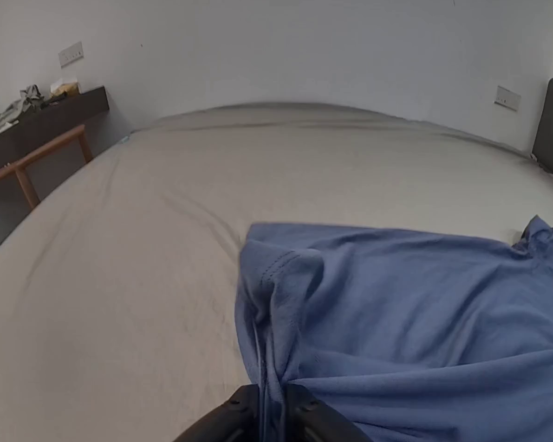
Input: Is pixel [458, 127] further back in the scene than pixel [358, 186]? (yes/no)
Output: Yes.
Input: What is the depth value of pixel [333, 240]?
Output: 34.6 cm.
Input: Which is nearer in depth, pixel [301, 94] or pixel [484, 392]?
Output: Pixel [484, 392].
Input: Pixel [151, 224] — depth?
Output: 40.3 cm.
